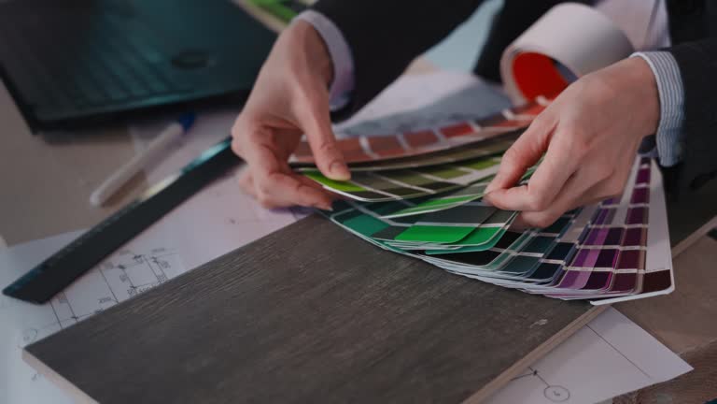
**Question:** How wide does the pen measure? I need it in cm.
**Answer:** 1.1 cm

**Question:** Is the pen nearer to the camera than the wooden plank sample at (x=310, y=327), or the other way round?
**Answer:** the wooden plank sample

